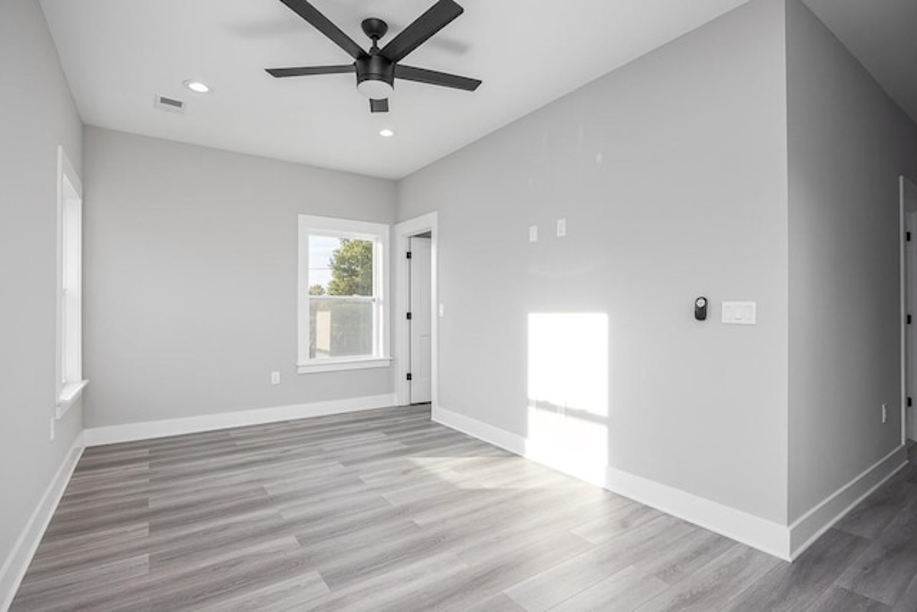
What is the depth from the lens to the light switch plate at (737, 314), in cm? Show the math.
Edge pixels: (721, 312), (756, 313)
Actual span parallel to the image plane ~ 18.1 cm
Apparent span = sqrt((756 - 721)**2 + (313 - 312)**2) = 35 px
Focal length ~ 480 px
Distance = focal length * actual span / apparent span = 480 * 18.1 / 35 = 248.2 cm
